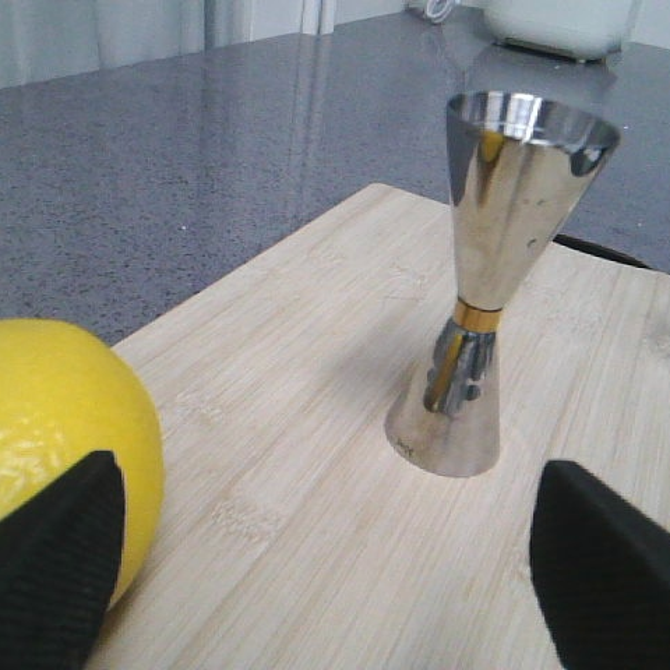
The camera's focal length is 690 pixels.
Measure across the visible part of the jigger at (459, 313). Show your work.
Real size ≈ 12.1 cm
Edge pixels: (405, 457), (541, 99)
Size in pixels = √((541 − 405)² + (457 − 99)²) = 383 px
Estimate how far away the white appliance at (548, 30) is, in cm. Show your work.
Real size ≈ 18.9 cm
Edge pixels: (492, 30), (630, 30)
Size in pixels = 630 − 492 = 138 px
Distance from the camera = focal length × real size ÷ size in pixels = 690 × 18.9 ÷ 138 = 94.5 cm
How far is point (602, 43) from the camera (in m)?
0.964
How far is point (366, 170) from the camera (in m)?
0.514
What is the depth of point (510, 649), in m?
0.179
